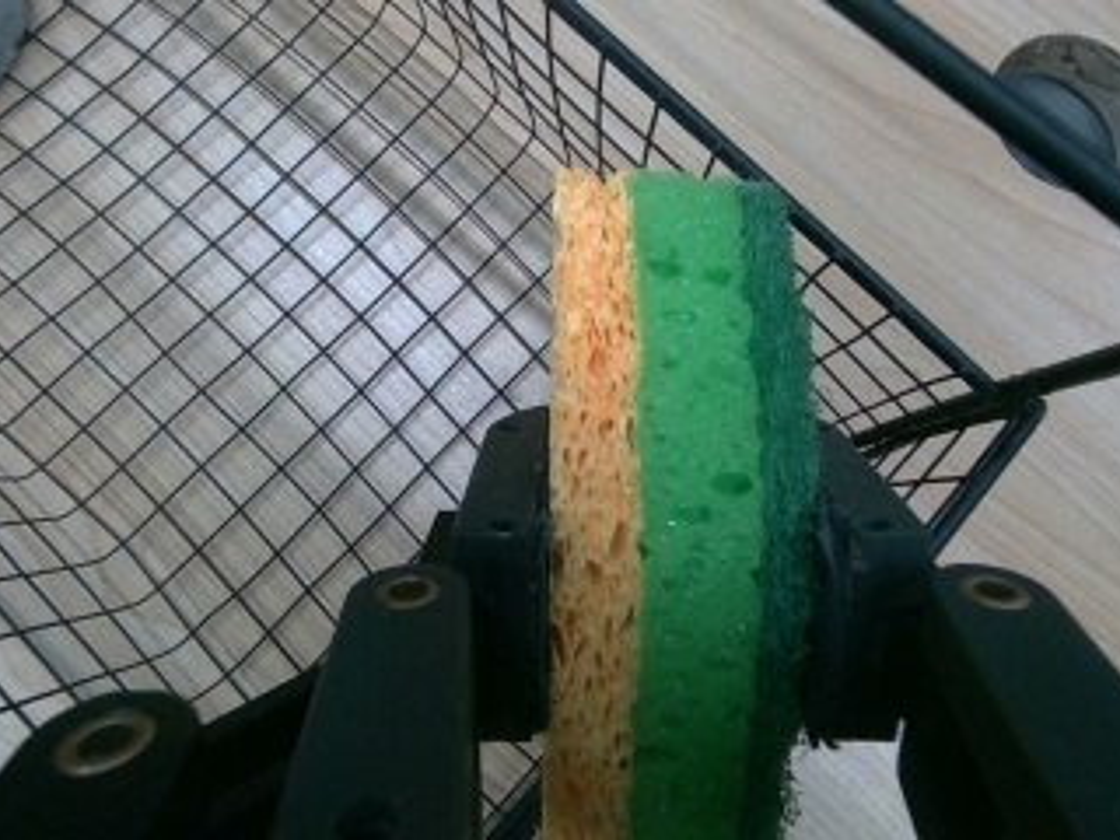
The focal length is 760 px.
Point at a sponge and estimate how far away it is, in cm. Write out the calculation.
Location: (680, 407)
Edges: (550, 503), (809, 506)
Size in the image = sqrt((809 - 550)**2 + (506 - 503)**2) = 259 px
Actual size ~ 2.6 cm
Depth = focal length * actual size / size in the image = 760 * 2.6 / 259 = 7.6 cm
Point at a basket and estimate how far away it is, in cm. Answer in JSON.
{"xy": [201, 257], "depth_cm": 18.7}
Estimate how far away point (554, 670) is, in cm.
7.8
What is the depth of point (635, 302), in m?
0.080
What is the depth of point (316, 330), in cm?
18.6
